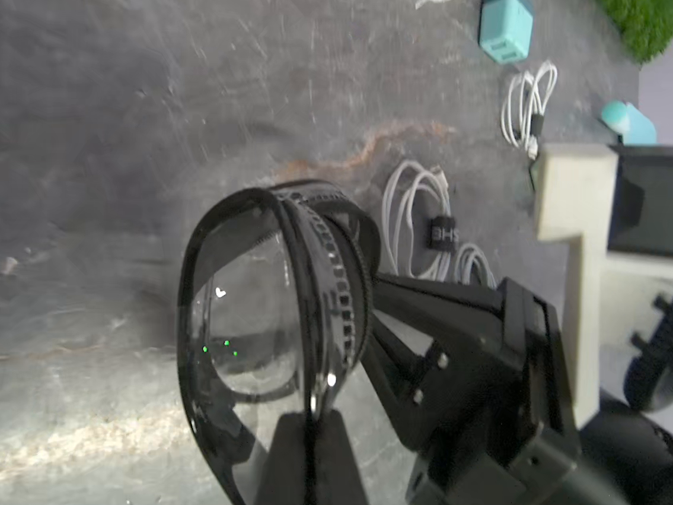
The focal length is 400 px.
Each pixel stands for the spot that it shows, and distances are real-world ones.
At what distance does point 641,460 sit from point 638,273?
0.06m

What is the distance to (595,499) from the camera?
0.483ft

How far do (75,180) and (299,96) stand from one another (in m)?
0.12

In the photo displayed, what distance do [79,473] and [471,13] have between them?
0.38 meters

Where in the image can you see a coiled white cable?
(421,223)

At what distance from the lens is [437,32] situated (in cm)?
29.6

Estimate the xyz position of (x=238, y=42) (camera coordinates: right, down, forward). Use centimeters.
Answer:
(-4.9, -9.8, 18.6)

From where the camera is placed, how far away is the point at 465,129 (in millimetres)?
328

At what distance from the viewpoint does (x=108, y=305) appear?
6.19 inches

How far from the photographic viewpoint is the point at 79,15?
5.46 inches

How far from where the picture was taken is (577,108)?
0.49 m

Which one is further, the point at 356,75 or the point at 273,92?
the point at 356,75

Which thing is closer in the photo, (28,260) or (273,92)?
(28,260)

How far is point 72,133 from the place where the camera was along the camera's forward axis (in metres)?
0.14

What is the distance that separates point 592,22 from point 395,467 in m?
0.54

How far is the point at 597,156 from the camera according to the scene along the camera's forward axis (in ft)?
0.44

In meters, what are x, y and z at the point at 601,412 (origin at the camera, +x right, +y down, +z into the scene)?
(0.095, 0.053, 0.161)

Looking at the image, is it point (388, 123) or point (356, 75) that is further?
point (388, 123)
